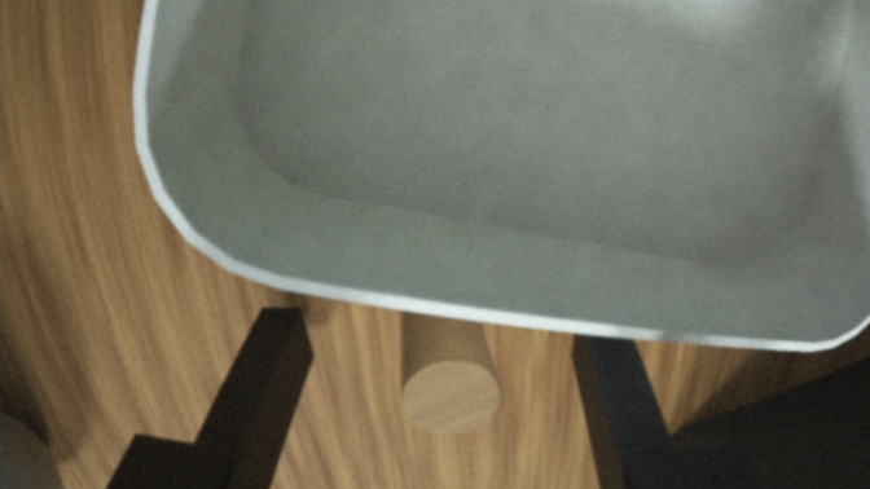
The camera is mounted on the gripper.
tool tip to the spot at pixel 412,185	1.5 in
the tray @ 562,113 offset left or right of the fingertips	1.2 in right
fingertip approach offset of the spot at pixel 667,9	1.1 in
Cam-frame gripper up/down to face the spot at pixel 667,9	up
Up/down (gripper camera) from the gripper's centerline to the tray @ 562,113	up
